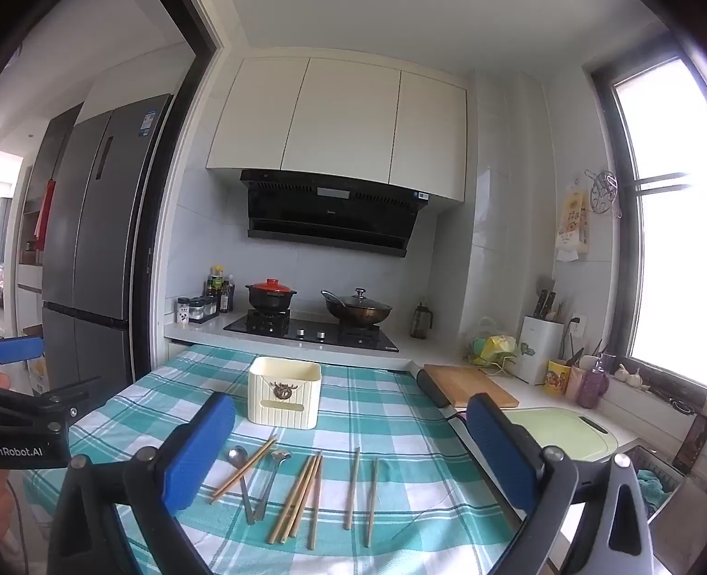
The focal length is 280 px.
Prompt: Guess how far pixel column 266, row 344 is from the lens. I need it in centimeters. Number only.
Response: 101.4

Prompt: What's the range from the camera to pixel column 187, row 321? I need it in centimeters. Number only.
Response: 104.9

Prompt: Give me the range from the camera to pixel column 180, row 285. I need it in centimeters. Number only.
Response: 109.8

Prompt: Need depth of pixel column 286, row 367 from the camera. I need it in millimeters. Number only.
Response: 675

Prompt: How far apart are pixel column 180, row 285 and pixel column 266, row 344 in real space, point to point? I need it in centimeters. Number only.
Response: 51.5

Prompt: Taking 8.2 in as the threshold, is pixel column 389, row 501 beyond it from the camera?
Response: yep

